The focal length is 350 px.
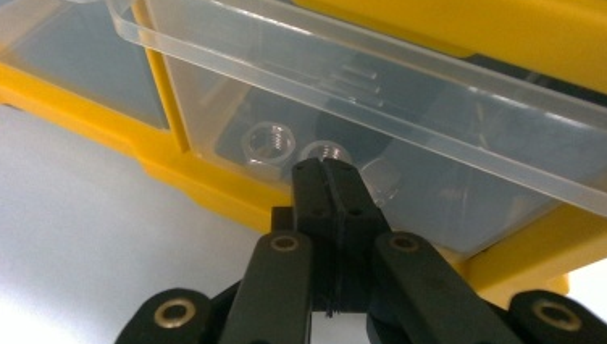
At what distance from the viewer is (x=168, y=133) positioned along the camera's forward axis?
0.477ft

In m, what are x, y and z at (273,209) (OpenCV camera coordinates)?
(-0.008, 0.010, 0.096)

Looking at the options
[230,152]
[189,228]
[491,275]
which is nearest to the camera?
[491,275]

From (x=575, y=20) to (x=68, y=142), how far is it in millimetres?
195

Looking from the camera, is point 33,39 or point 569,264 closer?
point 569,264

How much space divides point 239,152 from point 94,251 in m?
0.08

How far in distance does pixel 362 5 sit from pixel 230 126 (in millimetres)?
70

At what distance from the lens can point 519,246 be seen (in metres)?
0.11

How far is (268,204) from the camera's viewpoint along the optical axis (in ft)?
0.44

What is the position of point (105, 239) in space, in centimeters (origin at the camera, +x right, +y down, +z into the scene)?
(-8.5, 2.9, 14.6)

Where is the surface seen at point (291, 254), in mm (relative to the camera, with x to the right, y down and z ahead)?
(-3, 16, 70)

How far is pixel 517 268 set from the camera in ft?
0.35

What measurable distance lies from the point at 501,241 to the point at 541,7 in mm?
83

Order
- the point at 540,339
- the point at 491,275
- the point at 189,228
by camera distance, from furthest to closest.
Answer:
the point at 189,228 > the point at 491,275 > the point at 540,339

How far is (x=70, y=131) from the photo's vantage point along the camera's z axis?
0.17m

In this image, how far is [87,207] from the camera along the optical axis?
15.3cm

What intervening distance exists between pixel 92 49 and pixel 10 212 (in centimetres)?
8.6

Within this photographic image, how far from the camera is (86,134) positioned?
0.16 metres

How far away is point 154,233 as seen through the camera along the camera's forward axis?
150 millimetres

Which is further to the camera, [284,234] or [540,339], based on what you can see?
[284,234]

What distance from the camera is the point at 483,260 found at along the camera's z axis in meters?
0.12

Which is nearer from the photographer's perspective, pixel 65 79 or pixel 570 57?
pixel 570 57

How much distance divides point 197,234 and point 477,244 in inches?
4.32
